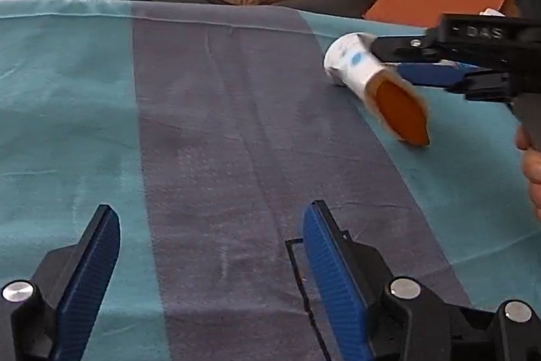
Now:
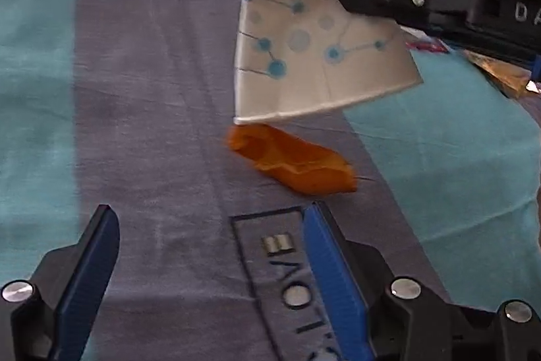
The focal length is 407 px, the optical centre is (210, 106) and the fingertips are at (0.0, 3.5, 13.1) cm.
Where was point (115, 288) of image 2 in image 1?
[186, 303]
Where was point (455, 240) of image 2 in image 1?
[484, 262]
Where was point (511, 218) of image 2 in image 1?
[536, 240]
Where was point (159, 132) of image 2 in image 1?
[220, 163]
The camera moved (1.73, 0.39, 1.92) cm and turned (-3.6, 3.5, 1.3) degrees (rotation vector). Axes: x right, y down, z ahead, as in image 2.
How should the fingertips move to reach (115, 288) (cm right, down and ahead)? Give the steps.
In image 1: (186, 303)
Lens distortion: too large to triangulate
Depth ≈ 13.1 cm
Right of the camera ≈ -3.4 cm
Down from the camera ≈ 6.4 cm
From the fingertips = (right, down, depth) − fingertips = (-3.4, 6.4, 13.1) − (0.0, 3.5, 13.1) = (-3.4, 2.9, 0.0) cm
Between the fingers? no
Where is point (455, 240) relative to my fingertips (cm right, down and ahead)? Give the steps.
In image 1: (484, 262)
Lens distortion: too large to triangulate
Depth ≈ 17.9 cm
Right of the camera ≈ 13.0 cm
Down from the camera ≈ 7.1 cm
From the fingertips = (right, down, depth) − fingertips = (13.0, 7.1, 17.9) − (0.0, 3.5, 13.1) = (13.0, 3.6, 4.8) cm
Between the fingers? no
